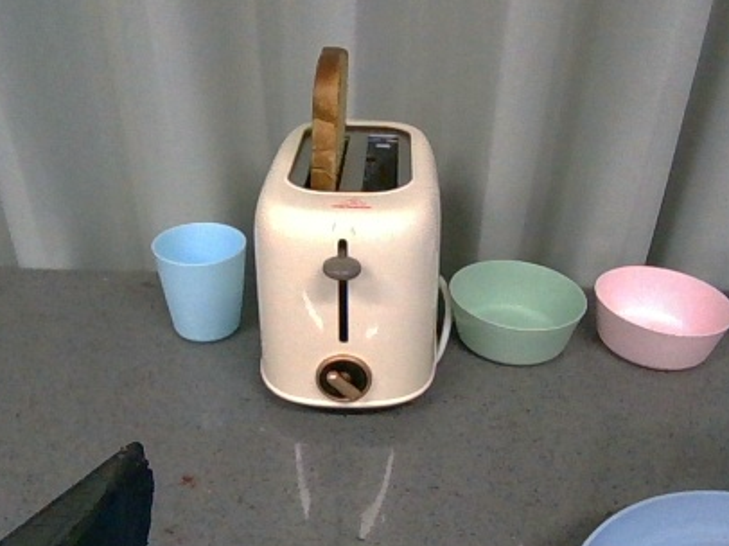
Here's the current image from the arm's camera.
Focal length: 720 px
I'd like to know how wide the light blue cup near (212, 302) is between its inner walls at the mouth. Approximately 3.1 inches.
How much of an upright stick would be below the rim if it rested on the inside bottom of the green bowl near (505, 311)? Approximately 1.4 inches.
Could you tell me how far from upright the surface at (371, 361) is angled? Approximately 4°.
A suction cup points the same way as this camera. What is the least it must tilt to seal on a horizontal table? Approximately 62°.
